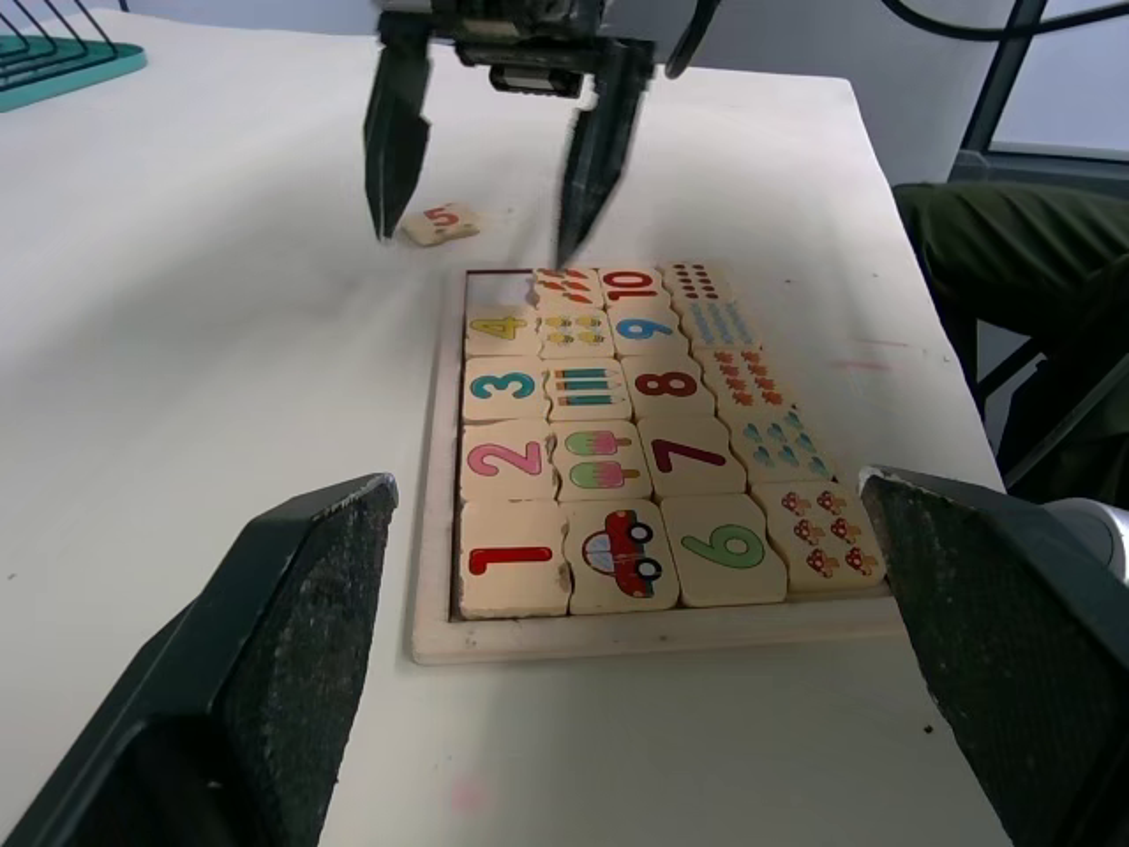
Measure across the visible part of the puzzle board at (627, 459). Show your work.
Physical size ≈ 12.3 cm
Edge pixels: (428, 468), (825, 451)
Size in pixels = √((825 - 428)² + (468 - 451)²) = 397 px
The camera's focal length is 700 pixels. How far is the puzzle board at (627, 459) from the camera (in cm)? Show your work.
Depth = focal length · physical size / size in pixels = 700 · 12.3 / 397 = 21.7 cm
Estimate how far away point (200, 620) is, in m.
0.061
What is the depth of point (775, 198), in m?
0.394
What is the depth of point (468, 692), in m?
0.152
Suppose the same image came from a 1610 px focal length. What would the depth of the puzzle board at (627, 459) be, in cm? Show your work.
Depth = focal length · physical size / size in pixels = 1610 · 12.3 / 397 = 49.9 cm
